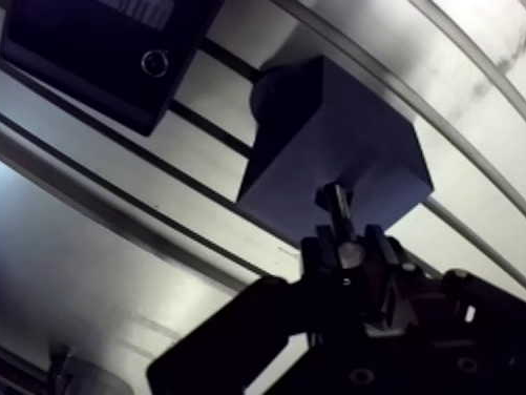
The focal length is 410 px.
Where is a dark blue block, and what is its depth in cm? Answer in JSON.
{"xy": [334, 138], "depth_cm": 18.2}
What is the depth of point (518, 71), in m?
0.211
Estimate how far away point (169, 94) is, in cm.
22.6
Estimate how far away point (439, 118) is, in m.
0.246
